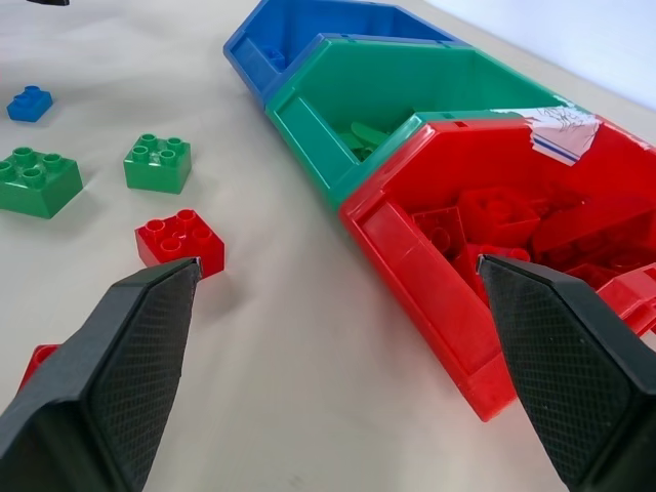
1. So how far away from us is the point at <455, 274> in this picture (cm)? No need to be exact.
17 centimeters.
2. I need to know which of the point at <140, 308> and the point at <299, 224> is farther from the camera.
The point at <299, 224>.
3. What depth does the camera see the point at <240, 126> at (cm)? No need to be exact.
32 centimeters.
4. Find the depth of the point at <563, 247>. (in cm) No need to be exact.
22 centimeters.
